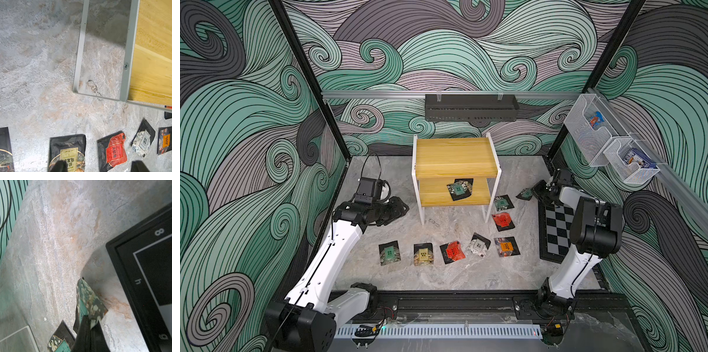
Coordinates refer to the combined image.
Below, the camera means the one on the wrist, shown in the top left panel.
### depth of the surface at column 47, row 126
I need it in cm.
Looks like 27.4 cm.

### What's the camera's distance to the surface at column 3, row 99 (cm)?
24.1 cm or so.

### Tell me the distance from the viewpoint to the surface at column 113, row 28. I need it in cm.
It's 33.6 cm away.

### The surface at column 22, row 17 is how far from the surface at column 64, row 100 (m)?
It comes to 0.154 m.

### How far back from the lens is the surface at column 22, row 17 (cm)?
Around 24.9 cm.

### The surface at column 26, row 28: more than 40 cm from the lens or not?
no

